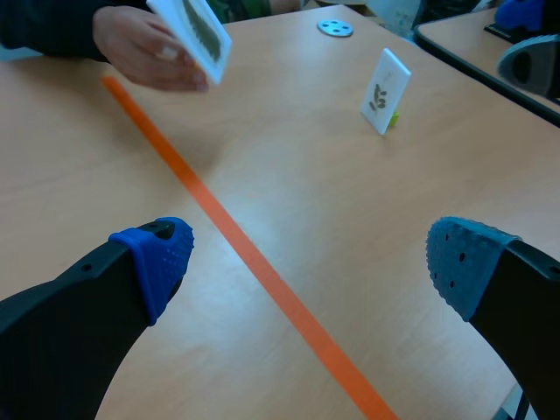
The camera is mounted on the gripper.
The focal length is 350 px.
- How far off is the white card at <391, 74> from whoever took this picture?
- 0.459 m, roughly.
